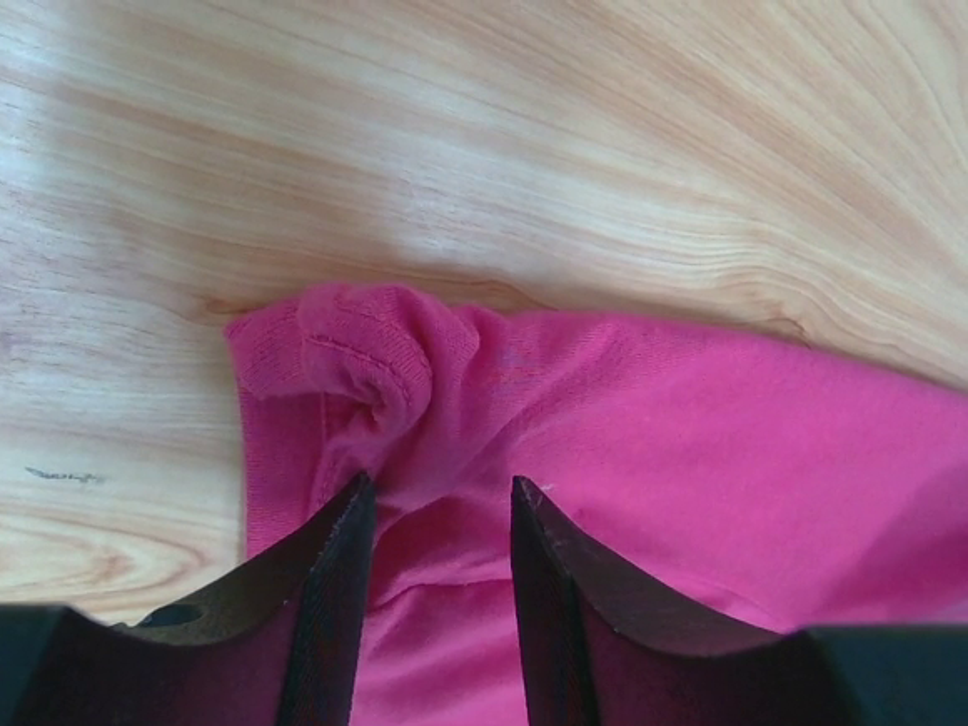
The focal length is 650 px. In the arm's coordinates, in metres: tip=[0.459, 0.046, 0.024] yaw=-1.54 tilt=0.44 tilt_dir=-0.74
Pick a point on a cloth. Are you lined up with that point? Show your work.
Cloth: pixel (780, 479)
Spot straight below the gripper: (433, 481)
Gap right in the image ≈ 0.117 m
Gap up in the image ≈ -0.032 m
Image right, in the arm's axes = (cos(yaw), sin(yaw)) = (cos(-1.54), sin(-1.54)) = (0.031, -1.000)
Image up, in the arm's axes = (-sin(yaw), cos(yaw)) = (1.000, 0.031)
Move = gap right × image right + gap up × image up = 0.117 × (0.031, -1.000) + (-0.032) × (1.000, 0.031) = (-0.028, -0.118) m
Target = tip + move = (0.459, 0.046) + (-0.028, -0.118) = (0.431, -0.072) m
Length of the move = √((-0.028)² + (-0.118)²) = 0.121 m
Lined up (within 0.02 m)? 0.121 ≥ 0.02, so no
